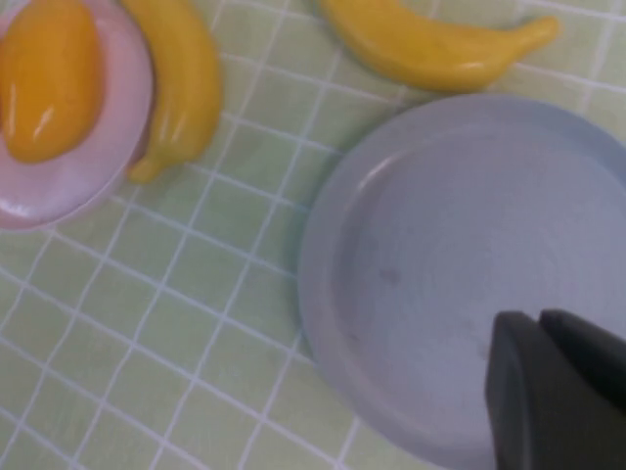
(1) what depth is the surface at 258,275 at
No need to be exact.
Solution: The camera is 37 cm from the surface at 258,275.
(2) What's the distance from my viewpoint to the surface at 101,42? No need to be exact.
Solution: About 43 cm from the camera.
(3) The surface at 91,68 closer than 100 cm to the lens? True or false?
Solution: True
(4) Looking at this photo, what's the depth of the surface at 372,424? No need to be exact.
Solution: 32 cm or so.
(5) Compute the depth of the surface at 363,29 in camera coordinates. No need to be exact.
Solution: Approximately 36 cm.
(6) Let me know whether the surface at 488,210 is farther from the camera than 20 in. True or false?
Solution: False
